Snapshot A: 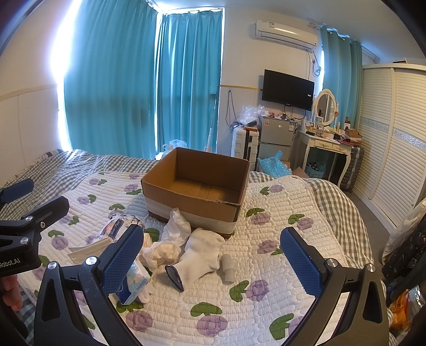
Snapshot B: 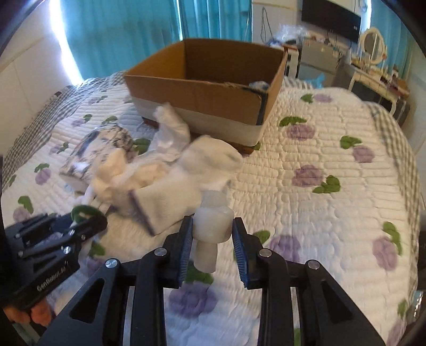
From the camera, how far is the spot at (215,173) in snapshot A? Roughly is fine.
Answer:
0.5 metres.
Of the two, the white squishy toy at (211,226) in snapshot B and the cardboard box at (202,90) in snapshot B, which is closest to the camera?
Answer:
The white squishy toy.
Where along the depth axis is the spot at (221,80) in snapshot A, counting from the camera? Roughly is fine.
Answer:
1.9 metres.
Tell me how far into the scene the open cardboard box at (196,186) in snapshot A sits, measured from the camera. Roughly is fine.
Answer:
0.5 metres.
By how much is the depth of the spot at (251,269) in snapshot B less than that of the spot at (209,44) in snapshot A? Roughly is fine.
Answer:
1.6 metres.
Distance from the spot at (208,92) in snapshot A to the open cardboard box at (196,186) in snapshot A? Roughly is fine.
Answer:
2.0 metres.
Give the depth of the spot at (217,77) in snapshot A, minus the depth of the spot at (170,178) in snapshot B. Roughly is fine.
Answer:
1.8 metres.
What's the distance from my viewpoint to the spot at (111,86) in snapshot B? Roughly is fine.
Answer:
0.4 metres.
